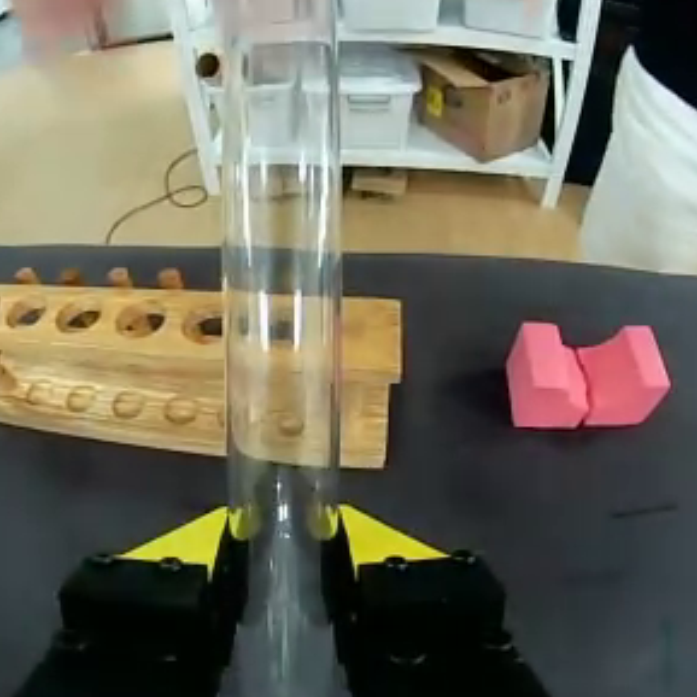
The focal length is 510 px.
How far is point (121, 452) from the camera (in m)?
0.26
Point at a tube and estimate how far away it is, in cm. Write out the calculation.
Position in the image: (278, 18)
Edge pixels: (224, 337), (337, 334)
Span in pixels = sqrt((337 - 224)**2 + (337 - 334)**2) = 113 px
Real span ~ 2.1 cm
Depth = focal length * real span / span in pixels = 510 * 2.1 / 113 = 9.5 cm
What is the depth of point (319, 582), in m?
0.09
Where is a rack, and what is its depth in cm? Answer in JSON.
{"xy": [541, 162], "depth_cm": 144.9}
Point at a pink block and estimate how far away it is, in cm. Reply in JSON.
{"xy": [548, 391], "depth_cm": 22.6}
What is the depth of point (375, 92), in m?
1.32
